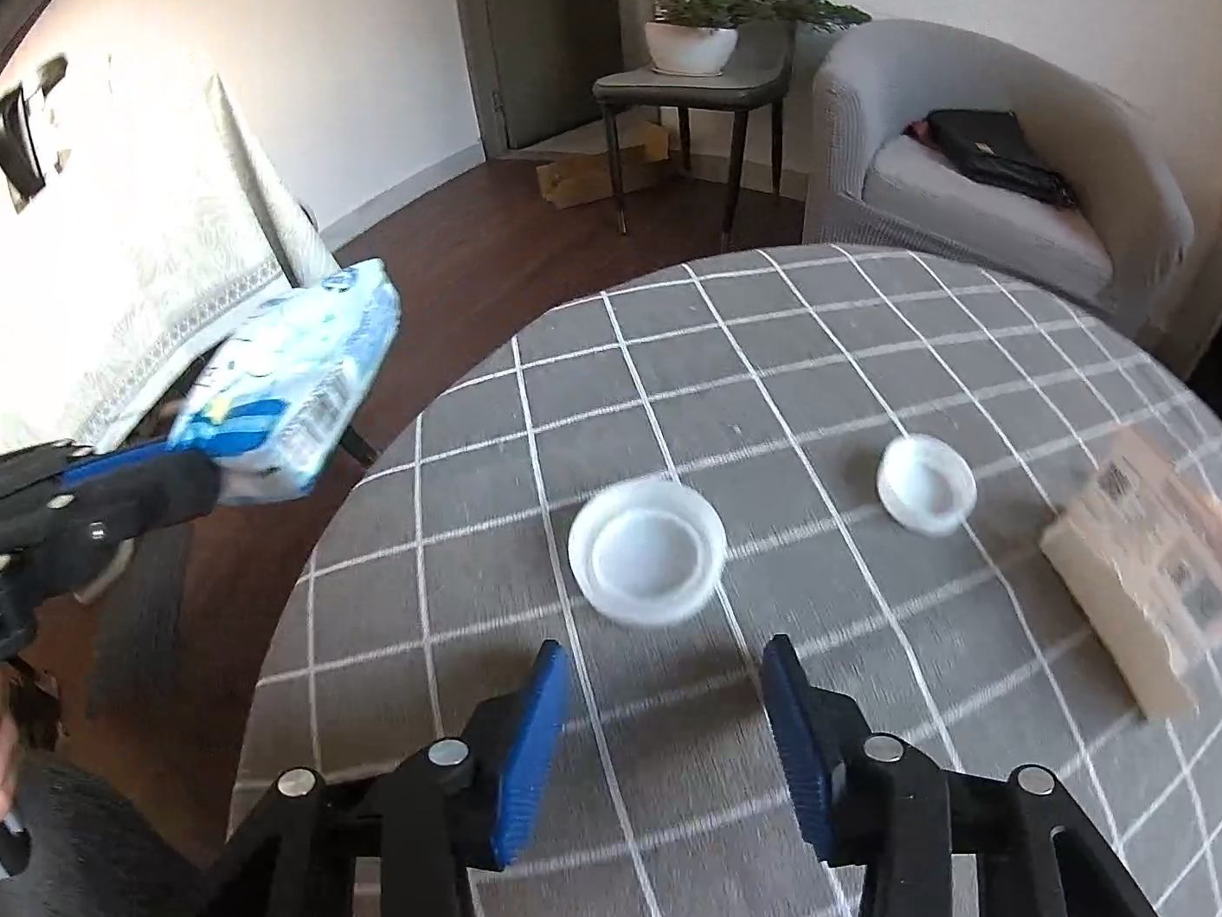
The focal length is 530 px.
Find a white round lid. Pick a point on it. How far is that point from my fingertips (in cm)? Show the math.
Where the fingertips would meet: pixel (669, 657), depth: about 12.9 cm
White round lid: pixel (646, 553), depth: about 14.2 cm
Ahead = object depth - fingertip depth = 14.2 - 12.9 = 1.3 cm
Right of the fingertips: about -0.6 cm
Down from the fingertips: about -2.5 cm
Distance = sqrt(ahead^2 + right^2 + down^2) = sqrt(1.3^2 + (-0.6)^2 + (-2.5)^2) = 2.9 cm
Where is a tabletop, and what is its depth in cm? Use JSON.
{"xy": [738, 844], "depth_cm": 10.3}
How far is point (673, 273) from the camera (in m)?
0.223
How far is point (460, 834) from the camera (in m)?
0.061
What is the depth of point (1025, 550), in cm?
14.1
